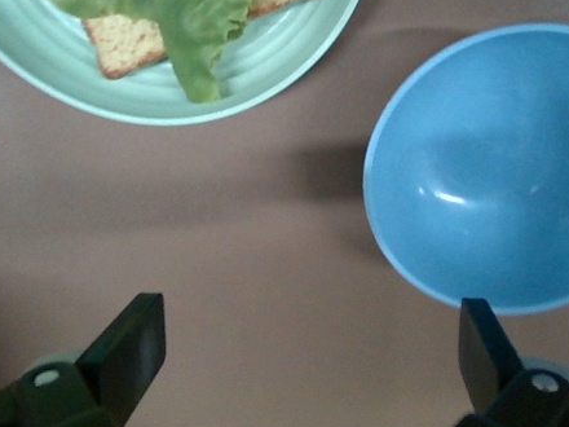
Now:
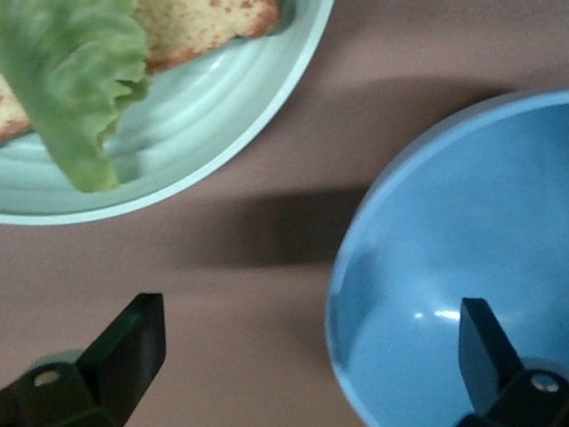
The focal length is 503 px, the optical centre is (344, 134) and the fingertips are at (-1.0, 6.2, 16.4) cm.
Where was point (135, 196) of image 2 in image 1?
[230, 105]
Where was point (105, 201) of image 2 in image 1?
[208, 109]
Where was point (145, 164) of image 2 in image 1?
[233, 87]
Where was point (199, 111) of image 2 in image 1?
[272, 50]
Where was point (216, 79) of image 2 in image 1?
[284, 28]
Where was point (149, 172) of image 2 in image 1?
[236, 92]
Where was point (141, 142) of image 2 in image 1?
[230, 73]
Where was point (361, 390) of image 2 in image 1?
[390, 243]
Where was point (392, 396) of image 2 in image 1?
[411, 250]
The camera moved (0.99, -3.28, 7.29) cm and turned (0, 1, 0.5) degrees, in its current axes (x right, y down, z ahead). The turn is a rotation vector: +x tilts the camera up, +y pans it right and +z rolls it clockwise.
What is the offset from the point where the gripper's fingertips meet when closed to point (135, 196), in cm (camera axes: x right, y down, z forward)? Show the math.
In image 1: (230, 105)
Lens distortion: small
Without the rotation = (230, 105) rotated by (0, -1, -0.5) degrees = (220, 106)
Parallax in y = 106 - 196 = -90 px
Pixels from centre = 106 - 134 = -28 px
Depth = (focal length * move down - pixels from centre * move ahead) / parallax = (503 * (-3.28) - (-28) * 7.29) / (-90) = (-1649.84 - (-204.12)) / (-90) = -1445.72 / (-90) = 16.1 cm
Right of the camera = (x - centre x) * depth / focal length = (135 - 344) * 16.1 / 503 = -6.7 cm
Down from the camera = (y - centre y) * depth / focal length = (196 - 134) * 16.1 / 503 = 2.0 cm
From the fingertips = (right, down, depth) - fingertips = (-6.7, 2.0, 16.1) - (-1.0, 6.2, 16.4) = (-5.7, -4.2, -0.3) cm
Is that point where the fingertips would close? no
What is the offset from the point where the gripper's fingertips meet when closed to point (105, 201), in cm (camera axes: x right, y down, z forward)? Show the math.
In image 1: (208, 109)
Lens distortion: small
Without the rotation = (208, 109) rotated by (0, -1, -0.5) degrees = (198, 110)
Parallax in x = 198 - 105 = 93 px
Pixels from centre = 198 - 344 = -146 px
Depth = (focal length * move right - pixels from centre * move ahead) / parallax = (503 * 0.99 - (-146) * 7.29) / 93 = (497.97 - (-1064.34)) / 93 = 1562.31 / 93 = 16.8 cm
Right of the camera = (x - centre x) * depth / focal length = (105 - 344) * 16.8 / 503 = -8.0 cm
Down from the camera = (y - centre y) * depth / focal length = (201 - 134) * 16.8 / 503 = 2.2 cm
From the fingertips = (right, down, depth) - fingertips = (-8.0, 2.2, 16.8) - (-1.0, 6.2, 16.4) = (-7.0, -4.0, 0.4) cm
Is that point where the fingertips would close? no
